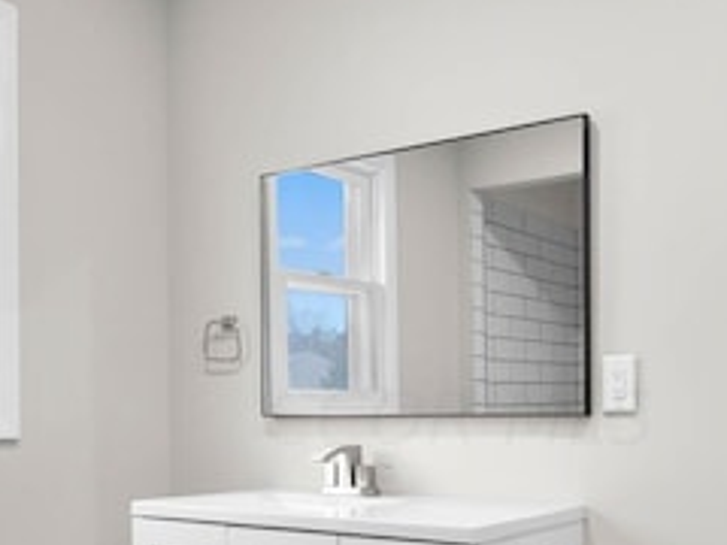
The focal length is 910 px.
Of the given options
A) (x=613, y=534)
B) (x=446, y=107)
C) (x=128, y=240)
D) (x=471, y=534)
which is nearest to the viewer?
(x=471, y=534)

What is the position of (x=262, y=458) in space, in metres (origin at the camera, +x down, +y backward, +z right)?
(0.54, -2.56, -0.28)

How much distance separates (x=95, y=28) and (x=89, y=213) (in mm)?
521

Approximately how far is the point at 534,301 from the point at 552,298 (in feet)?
0.15

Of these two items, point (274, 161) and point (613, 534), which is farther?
point (274, 161)

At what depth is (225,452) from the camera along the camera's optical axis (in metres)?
2.65

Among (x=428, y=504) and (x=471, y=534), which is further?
(x=428, y=504)

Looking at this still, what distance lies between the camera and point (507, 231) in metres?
2.11

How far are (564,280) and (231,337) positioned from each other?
3.57 feet

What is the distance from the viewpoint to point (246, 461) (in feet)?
8.52

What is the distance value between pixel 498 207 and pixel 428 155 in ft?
0.80

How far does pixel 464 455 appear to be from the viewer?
2145 mm

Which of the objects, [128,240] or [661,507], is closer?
[661,507]

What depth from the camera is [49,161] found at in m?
2.59

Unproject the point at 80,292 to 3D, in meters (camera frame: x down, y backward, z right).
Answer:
(0.07, -2.61, -0.77)

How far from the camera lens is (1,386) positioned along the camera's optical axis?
239cm

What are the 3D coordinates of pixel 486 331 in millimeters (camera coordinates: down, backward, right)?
(145, -2110, 293)

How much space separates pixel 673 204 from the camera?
74.4 inches

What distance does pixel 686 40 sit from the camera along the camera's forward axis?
1.93 meters

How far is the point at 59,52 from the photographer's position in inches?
105

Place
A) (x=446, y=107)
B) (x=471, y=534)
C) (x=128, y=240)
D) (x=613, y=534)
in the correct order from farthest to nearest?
(x=128, y=240) > (x=446, y=107) > (x=613, y=534) > (x=471, y=534)

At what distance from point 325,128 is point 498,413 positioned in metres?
0.93

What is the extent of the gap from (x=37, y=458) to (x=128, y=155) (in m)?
0.92
